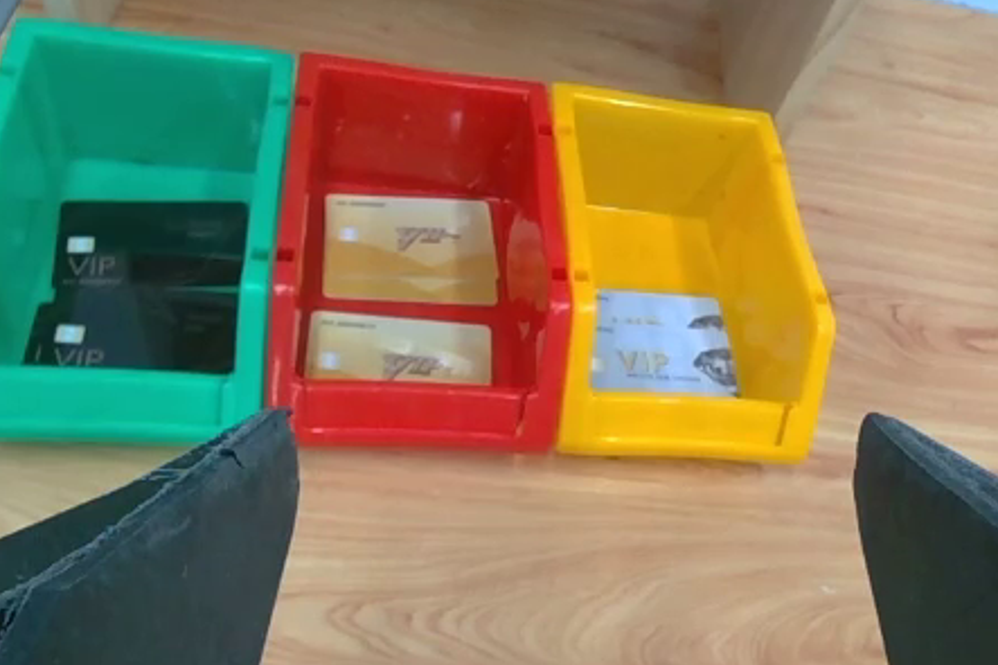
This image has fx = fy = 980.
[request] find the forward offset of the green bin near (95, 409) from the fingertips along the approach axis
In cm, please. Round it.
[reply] 13 centimetres.
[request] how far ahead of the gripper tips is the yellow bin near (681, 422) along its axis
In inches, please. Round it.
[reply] 6 inches.
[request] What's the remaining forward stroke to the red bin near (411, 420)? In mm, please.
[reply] 141 millimetres.
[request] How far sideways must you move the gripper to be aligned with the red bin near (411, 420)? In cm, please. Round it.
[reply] Left 7 centimetres.
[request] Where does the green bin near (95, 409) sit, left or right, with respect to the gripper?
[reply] Left.
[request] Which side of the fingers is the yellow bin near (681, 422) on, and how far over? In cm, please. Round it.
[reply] Right 4 centimetres.
